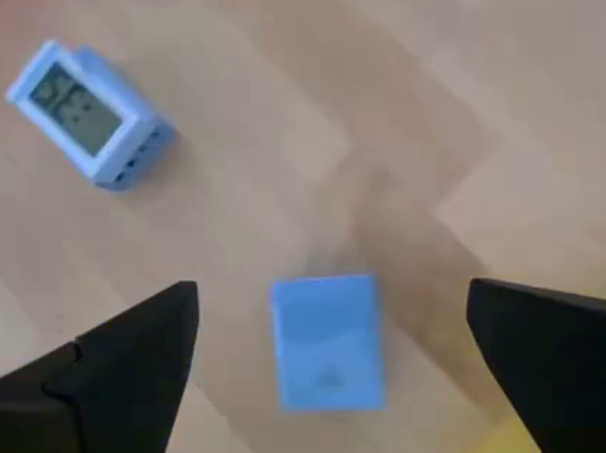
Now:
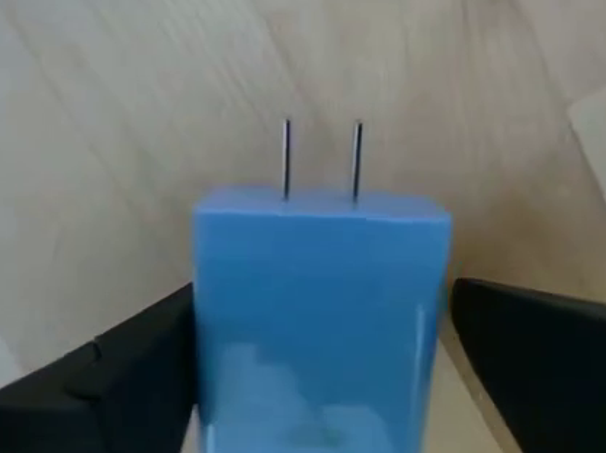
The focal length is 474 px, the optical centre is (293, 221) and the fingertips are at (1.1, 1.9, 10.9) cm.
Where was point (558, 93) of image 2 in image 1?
[425, 206]
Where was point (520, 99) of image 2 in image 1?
[409, 214]
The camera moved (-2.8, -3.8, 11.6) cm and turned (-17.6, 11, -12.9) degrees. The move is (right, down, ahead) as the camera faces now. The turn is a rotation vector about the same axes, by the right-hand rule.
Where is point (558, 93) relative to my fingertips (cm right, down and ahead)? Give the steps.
In image 1: (425, 206)
Lens distortion: small
Without the rotation = (425, 206) rotated by (17.6, -11, 12.9) degrees = (352, 79)
Parallax in x = 352 - 558 = -206 px
Pixels from centre = 352 - 293 = 59 px
Depth = (focal length · move right - pixels from centre · move ahead) / parallax = (474 · (-2.8) - 59 · 11.6) / (-206) = (-1327.2 - 684.4) / (-206) = -2011.6 / (-206) = 9.8 cm
Right of the camera = (x - centre x) · depth / focal length = (558 - 293) · 9.8 / 474 = 5.5 cm
Down from the camera = (y - centre y) · depth / focal length = (93 - 221) · 9.8 / 474 = -2.6 cm
Offset = (right, down, depth) - fingertips = (5.5, -2.6, 9.8) - (1.1, 1.9, 10.9) = (4.4, -4.5, -1.1) cm
Between the fingers? no
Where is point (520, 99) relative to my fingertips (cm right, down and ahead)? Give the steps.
In image 1: (409, 214)
Lens distortion: small
Without the rotation = (409, 214) rotated by (17.6, -11, 12.9) degrees = (334, 83)
Parallax in x = 334 - 520 = -186 px
Pixels from centre = 334 - 293 = 41 px
Depth = (focal length · move right - pixels from centre · move ahead) / parallax = (474 · (-2.8) - 41 · 11.6) / (-186) = (-1327.2 - 475.6) / (-186) = -1802.8 / (-186) = 9.7 cm
Right of the camera = (x - centre x) · depth / focal length = (520 - 293) · 9.7 / 474 = 4.6 cm
Down from the camera = (y - centre y) · depth / focal length = (99 - 221) · 9.7 / 474 = -2.5 cm
Offset = (right, down, depth) - fingertips = (4.6, -2.5, 9.7) - (1.1, 1.9, 10.9) = (3.5, -4.4, -1.2) cm
Between the fingers? no
